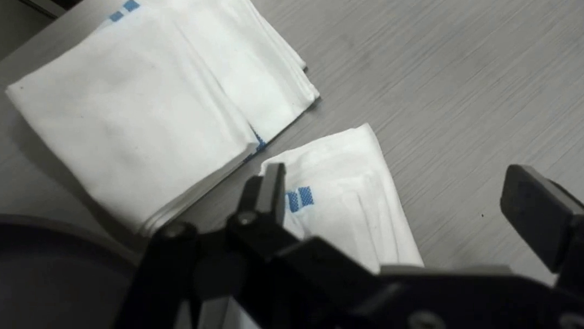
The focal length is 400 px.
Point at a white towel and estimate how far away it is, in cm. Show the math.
Position in the image: (127, 107)
Opposite edges: (79, 44), (196, 198)
Size in pixels = √((196 − 79)² + (198 − 44)²) = 193 px
Physical size ≈ 14.7 cm
Distance = focal length × physical size / size in pixels = 400 × 14.7 / 193 = 30.5 cm
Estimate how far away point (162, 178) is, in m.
0.304
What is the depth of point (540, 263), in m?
0.357
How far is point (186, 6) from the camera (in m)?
0.320
